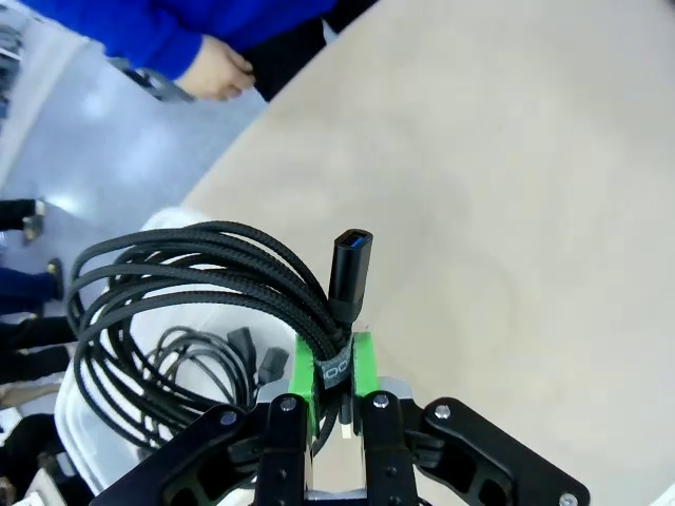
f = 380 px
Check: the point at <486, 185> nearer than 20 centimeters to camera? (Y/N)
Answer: N
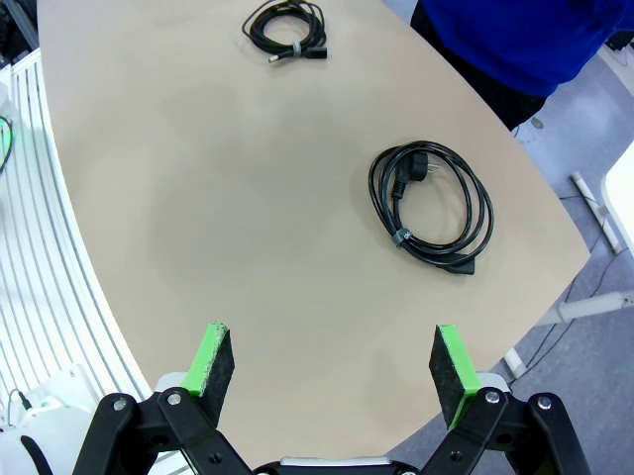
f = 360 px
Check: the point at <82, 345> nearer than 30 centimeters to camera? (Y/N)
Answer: N
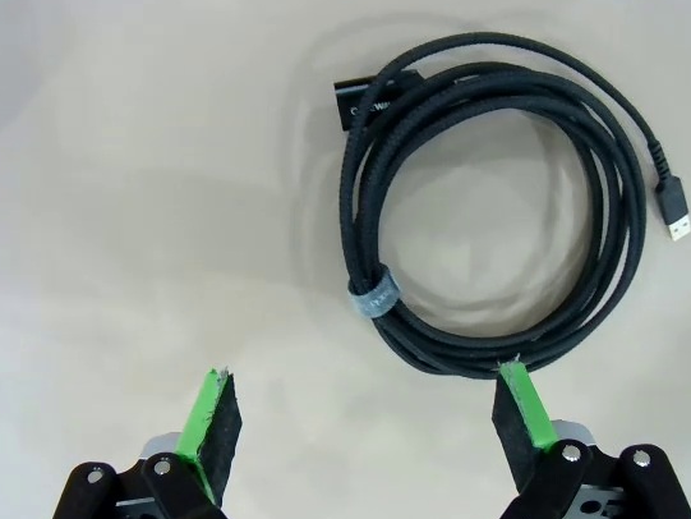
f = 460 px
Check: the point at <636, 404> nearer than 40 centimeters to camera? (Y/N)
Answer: Y
